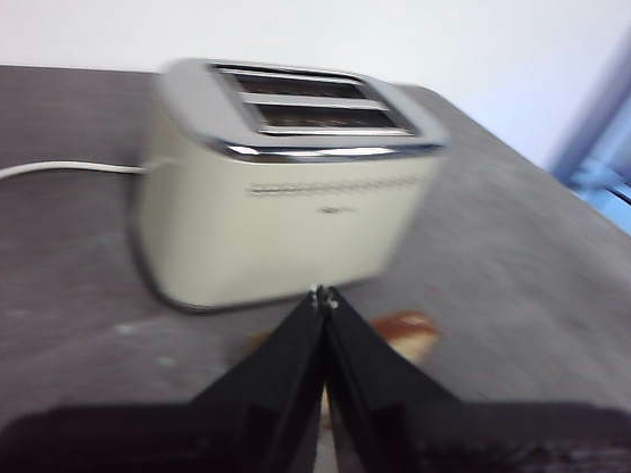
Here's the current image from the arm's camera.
Check whether the toaster seen at (288, 176) lies right of the TCP.

no

Please report the distance between the lens and the toaster seen at (288, 176). Report lengths in cm.

37.5

